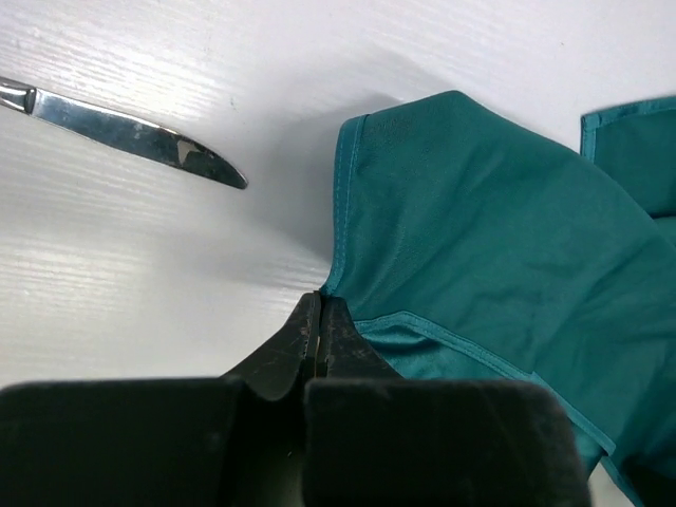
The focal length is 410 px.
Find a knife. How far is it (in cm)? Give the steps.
Pixel: (125, 132)
Opposite edges: (118, 148), (128, 116)
Size in pixels = √((128 − 118)² + (148 − 116)²) = 34 px
True size ≈ 1.5 cm
Distance from the camera = focal length × true size / size in pixels = 410 × 1.5 / 34 = 18.1 cm
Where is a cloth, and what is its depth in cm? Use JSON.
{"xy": [493, 258], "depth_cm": 24.8}
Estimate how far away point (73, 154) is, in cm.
17.9
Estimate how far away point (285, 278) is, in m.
0.223
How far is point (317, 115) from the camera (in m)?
0.204
